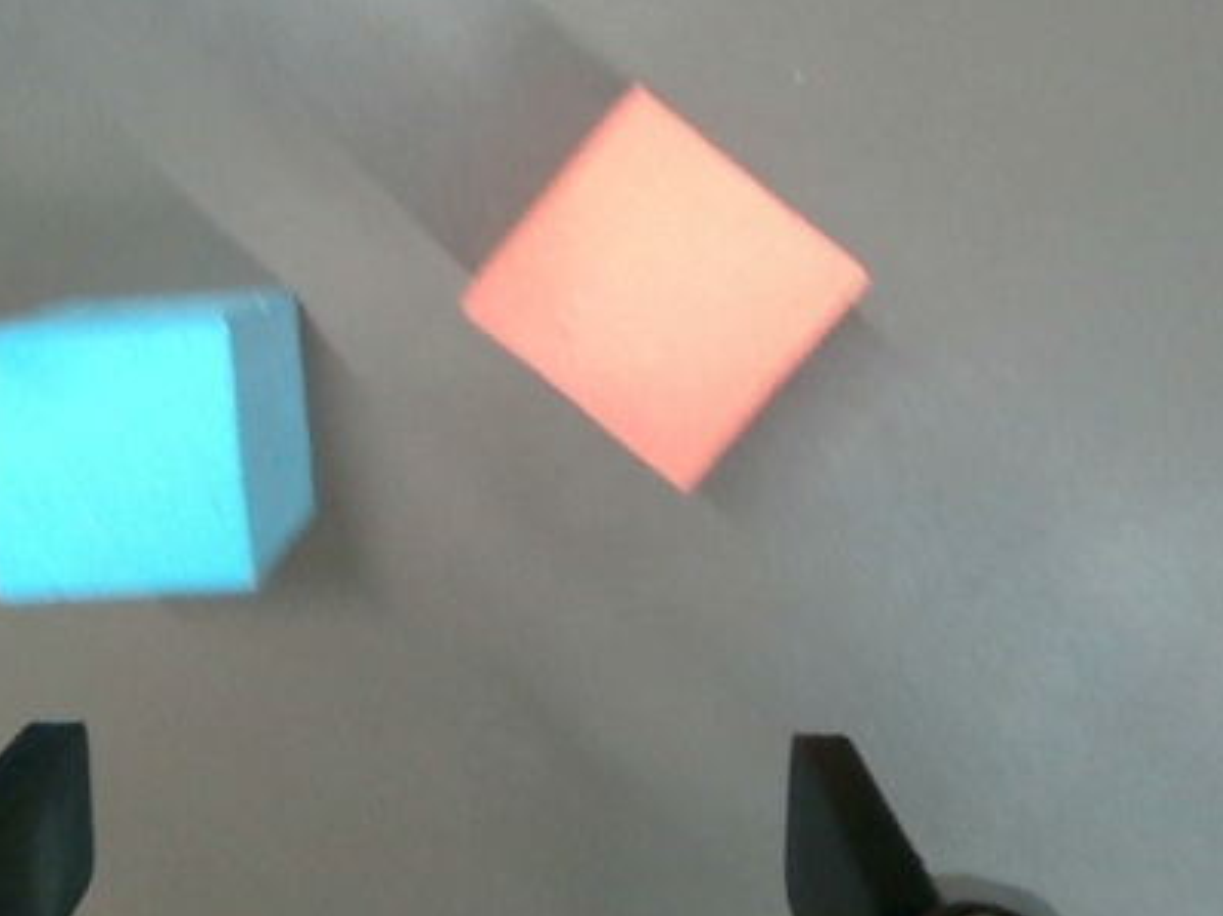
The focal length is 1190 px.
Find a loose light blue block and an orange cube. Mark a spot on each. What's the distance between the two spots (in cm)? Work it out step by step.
Loose light blue block: at (133, 448), depth: about 25.3 cm
Orange cube: at (660, 283), depth: about 24.5 cm
Gap across the image: about 11.7 cm
Depth gap = 25.3 - 24.5 = 0.8 cm
Straight-line distance = sqrt(gap across the image^2 + depth gap^2) = sqrt(11.7^2 + 0.8^2) = 11.7 cm
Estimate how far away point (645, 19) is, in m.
0.29
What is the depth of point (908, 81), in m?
0.30
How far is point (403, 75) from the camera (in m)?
0.30
